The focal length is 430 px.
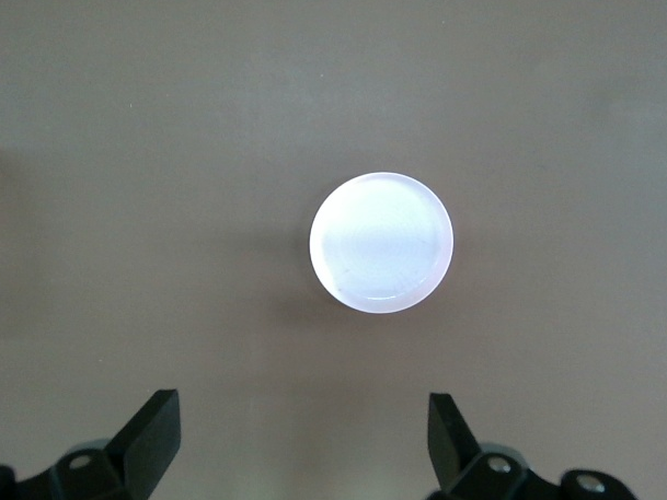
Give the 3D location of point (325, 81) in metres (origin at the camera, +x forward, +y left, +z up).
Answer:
(0.523, 0.009, 0.209)

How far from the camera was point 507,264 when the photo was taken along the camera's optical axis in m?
0.569

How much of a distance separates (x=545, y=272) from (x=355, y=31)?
1.317 ft

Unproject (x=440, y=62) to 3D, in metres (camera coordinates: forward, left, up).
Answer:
(0.520, -0.133, 0.232)

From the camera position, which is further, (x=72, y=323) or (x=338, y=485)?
(x=338, y=485)

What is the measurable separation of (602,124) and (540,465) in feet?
1.621

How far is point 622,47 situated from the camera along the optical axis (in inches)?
20.39

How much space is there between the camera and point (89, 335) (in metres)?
0.584

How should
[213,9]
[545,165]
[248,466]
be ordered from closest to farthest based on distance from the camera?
[213,9]
[545,165]
[248,466]

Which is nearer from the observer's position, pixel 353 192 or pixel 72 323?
pixel 353 192

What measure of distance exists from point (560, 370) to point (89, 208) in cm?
68.3

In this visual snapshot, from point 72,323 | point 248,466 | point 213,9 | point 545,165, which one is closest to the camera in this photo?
point 213,9

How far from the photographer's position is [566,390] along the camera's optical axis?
605 mm

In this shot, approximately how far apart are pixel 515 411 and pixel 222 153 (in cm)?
54.5

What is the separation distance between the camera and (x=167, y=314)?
1.902 ft

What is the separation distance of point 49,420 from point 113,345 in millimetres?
155

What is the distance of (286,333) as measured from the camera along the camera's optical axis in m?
0.587

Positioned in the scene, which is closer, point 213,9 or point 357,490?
point 213,9

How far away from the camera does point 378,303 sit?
57.1 centimetres

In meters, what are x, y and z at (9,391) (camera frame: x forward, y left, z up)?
(0.598, 0.460, -0.200)

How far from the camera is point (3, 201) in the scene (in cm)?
54.8

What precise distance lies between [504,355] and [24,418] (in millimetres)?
692

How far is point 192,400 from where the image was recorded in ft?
1.982
